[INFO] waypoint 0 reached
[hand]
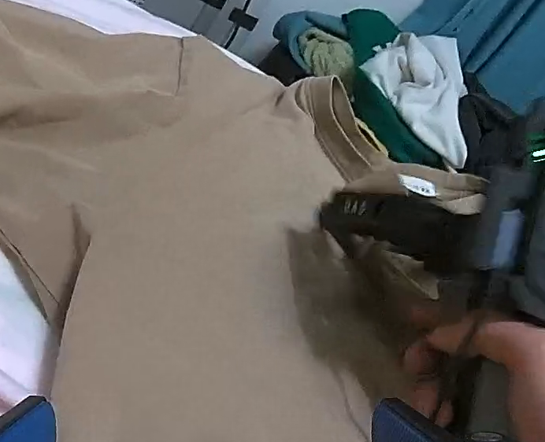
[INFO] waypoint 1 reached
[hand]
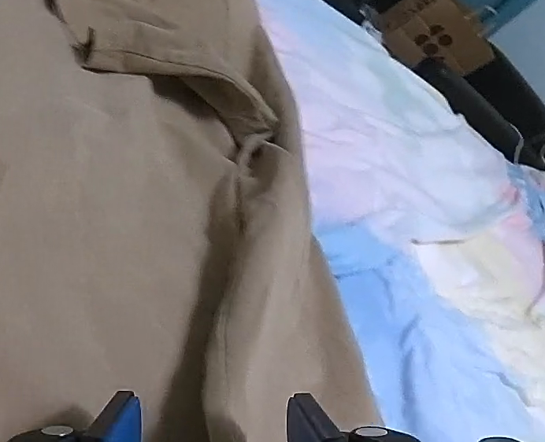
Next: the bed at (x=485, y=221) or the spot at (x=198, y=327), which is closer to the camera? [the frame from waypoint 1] spot at (x=198, y=327)
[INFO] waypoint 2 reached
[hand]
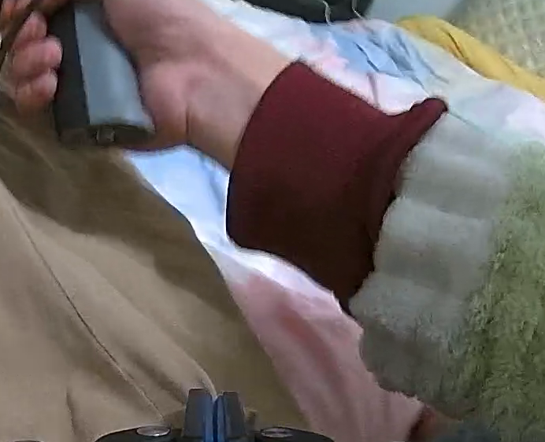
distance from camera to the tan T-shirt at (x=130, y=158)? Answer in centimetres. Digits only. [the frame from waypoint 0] 31.2
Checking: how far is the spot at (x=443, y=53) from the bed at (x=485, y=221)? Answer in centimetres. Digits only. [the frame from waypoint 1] 131.6
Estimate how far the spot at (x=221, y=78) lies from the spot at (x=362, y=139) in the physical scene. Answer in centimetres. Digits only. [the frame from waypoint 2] 6.5
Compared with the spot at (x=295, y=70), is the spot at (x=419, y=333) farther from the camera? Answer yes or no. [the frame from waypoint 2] No
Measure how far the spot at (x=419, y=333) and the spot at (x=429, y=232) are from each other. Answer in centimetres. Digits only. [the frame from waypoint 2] 3.4
